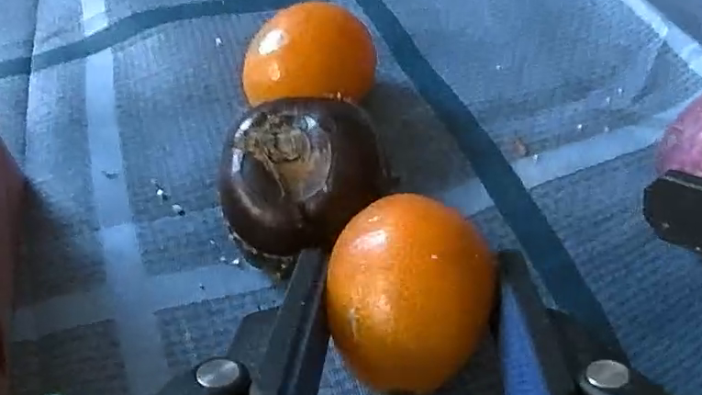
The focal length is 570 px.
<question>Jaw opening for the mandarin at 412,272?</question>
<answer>32 mm</answer>
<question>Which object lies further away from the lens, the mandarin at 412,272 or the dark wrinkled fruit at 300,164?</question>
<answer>The dark wrinkled fruit</answer>
